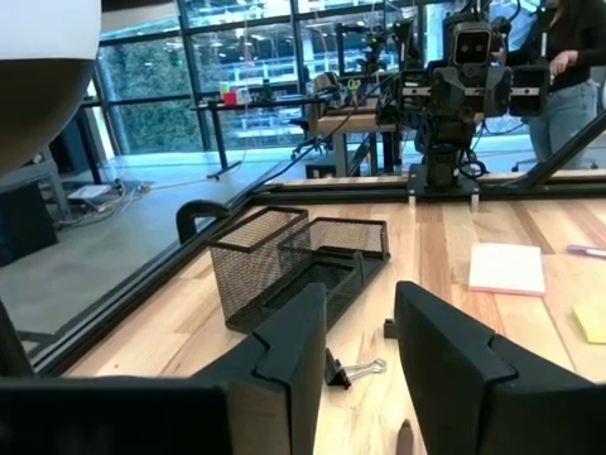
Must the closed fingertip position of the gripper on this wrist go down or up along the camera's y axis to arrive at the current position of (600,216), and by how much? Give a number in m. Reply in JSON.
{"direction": "up", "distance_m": 0.036}

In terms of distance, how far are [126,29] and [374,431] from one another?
5302 millimetres

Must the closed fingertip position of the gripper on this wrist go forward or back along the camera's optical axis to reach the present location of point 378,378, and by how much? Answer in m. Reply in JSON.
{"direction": "forward", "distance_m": 0.226}

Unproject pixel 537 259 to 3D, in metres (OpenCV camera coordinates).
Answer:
(0.267, 0.037, 0.450)

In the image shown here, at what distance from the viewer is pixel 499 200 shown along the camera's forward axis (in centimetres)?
69.4

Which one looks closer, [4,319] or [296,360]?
[296,360]

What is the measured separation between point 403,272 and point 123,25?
5.12 meters

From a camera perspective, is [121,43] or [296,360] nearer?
[296,360]

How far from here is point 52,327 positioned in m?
2.17

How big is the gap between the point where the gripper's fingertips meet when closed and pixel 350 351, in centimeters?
27.9

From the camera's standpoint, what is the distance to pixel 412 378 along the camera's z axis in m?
0.09

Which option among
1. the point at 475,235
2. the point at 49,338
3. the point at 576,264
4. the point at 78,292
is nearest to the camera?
the point at 576,264

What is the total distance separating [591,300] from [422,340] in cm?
41.2

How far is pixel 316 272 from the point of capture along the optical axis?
0.47 meters

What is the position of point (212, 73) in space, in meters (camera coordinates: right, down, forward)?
(-0.974, -1.668, 4.510)

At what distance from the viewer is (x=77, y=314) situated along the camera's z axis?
89.63 inches

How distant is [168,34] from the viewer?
14.670 feet

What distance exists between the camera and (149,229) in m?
3.42

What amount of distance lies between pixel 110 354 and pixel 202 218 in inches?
13.94

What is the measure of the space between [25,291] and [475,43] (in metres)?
2.92

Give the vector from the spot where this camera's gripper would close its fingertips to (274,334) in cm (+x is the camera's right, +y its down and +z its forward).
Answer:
(-2.1, -0.1, -3.4)

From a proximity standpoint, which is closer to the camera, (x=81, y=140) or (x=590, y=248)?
(x=590, y=248)

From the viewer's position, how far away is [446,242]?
561 mm

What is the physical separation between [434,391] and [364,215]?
2.059ft

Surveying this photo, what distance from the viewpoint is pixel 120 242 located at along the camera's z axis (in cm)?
322.3

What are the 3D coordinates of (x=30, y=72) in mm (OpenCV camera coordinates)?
(-108, -62, 168)

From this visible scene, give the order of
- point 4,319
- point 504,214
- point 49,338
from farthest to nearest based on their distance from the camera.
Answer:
1. point 49,338
2. point 504,214
3. point 4,319
